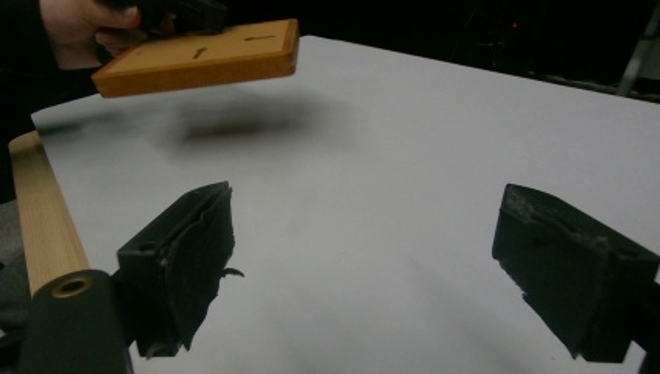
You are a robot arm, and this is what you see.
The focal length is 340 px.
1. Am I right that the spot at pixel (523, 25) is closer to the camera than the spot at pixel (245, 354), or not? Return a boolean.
False
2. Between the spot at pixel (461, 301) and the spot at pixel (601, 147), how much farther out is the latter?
0.110 m farther.
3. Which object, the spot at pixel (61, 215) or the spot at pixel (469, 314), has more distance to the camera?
The farther one is the spot at pixel (61, 215).
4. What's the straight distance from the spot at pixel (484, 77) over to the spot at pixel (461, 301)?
I get 0.365 m.
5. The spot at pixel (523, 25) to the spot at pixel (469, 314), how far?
It's about 1.945 m.
